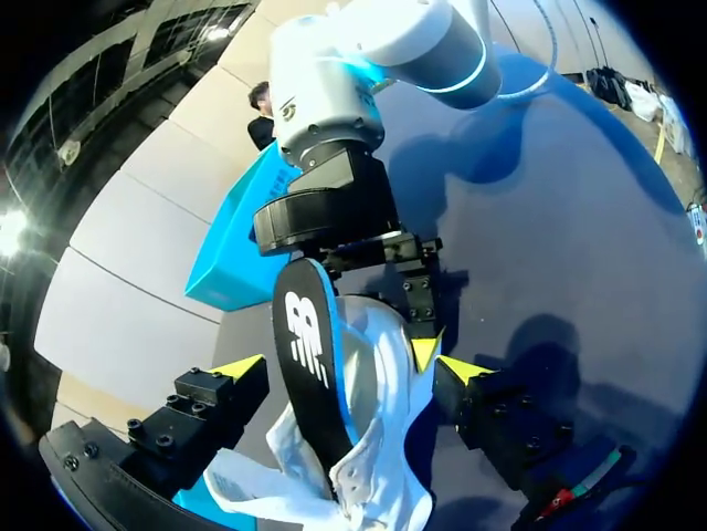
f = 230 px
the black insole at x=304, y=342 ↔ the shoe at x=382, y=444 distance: 8.6 cm
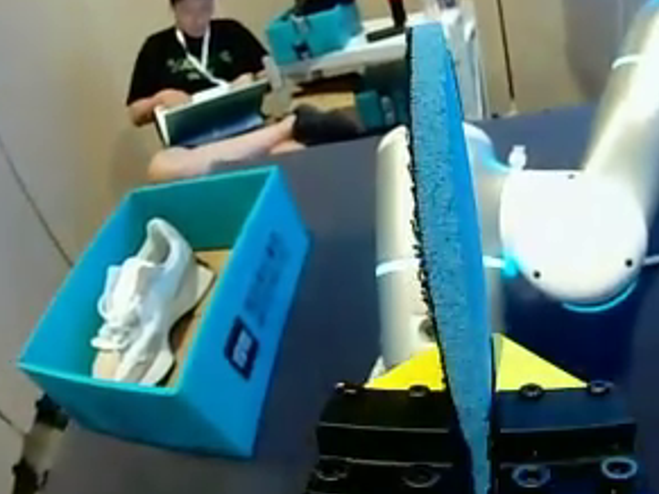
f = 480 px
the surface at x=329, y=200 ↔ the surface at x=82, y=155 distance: 179.6 cm
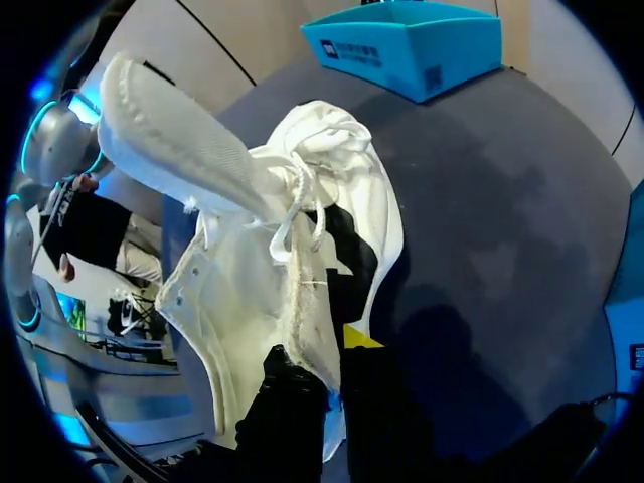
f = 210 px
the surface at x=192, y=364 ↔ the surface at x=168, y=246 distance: 30.6 cm
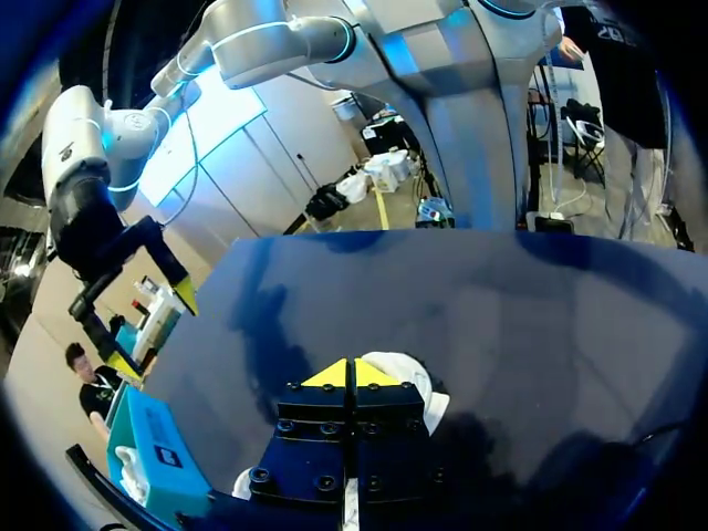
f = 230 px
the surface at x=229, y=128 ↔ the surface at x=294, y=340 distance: 145.6 cm
